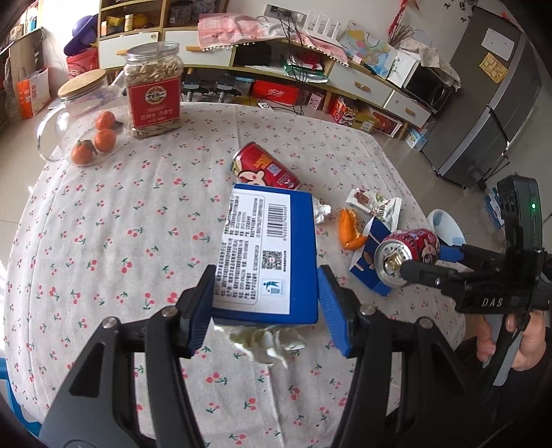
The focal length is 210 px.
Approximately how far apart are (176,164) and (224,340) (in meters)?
0.232

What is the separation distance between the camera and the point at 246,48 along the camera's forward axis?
0.856 metres

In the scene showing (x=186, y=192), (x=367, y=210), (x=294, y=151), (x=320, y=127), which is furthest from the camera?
(x=320, y=127)

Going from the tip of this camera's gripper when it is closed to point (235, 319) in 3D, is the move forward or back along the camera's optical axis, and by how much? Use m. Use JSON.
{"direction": "back", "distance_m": 0.037}

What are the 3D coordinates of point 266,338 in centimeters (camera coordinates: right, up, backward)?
(0.0, -8.6, -13.2)

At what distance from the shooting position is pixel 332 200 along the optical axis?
318 mm

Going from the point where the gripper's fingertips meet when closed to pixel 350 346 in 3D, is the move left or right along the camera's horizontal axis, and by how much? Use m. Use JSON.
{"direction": "right", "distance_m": 0.029}

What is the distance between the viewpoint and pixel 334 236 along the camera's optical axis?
0.279 metres

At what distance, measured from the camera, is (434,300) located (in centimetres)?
25.4

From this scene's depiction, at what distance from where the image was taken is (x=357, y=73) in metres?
0.954

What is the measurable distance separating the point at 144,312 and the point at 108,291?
0.047m

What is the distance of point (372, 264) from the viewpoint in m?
0.239

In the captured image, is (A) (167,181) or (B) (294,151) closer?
(A) (167,181)

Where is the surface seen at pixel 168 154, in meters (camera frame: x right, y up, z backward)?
(-0.146, 0.093, -0.281)

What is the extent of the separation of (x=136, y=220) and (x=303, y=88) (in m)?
1.267

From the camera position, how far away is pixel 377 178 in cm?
38.9

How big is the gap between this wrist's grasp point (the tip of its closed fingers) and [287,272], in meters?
0.023

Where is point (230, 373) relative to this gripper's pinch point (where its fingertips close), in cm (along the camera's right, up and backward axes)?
(-3.3, -10.8, -2.3)

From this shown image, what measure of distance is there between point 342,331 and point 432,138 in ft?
6.548

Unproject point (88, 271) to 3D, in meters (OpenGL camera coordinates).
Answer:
(-0.194, -0.059, -0.163)

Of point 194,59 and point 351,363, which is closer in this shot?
point 351,363

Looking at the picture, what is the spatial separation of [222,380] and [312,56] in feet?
4.530

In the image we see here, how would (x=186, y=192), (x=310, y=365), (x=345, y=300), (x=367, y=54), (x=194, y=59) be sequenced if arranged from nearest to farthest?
1. (x=345, y=300)
2. (x=310, y=365)
3. (x=186, y=192)
4. (x=194, y=59)
5. (x=367, y=54)

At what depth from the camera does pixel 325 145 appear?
0.398 meters

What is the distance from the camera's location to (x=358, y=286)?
9.56 inches

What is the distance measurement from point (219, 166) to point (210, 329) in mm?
212
